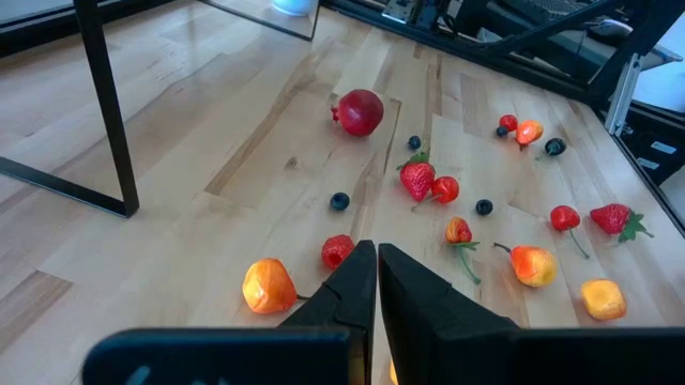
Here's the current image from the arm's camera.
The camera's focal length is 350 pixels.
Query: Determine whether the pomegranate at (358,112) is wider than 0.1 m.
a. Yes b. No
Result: b
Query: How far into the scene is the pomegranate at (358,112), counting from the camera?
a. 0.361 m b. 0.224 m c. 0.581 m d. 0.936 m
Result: a
